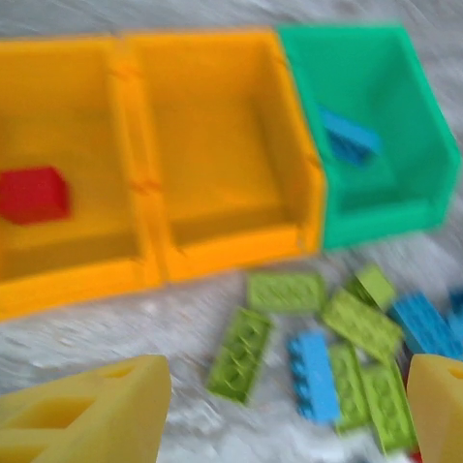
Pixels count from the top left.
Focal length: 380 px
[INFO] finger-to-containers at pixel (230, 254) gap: 19.4 cm
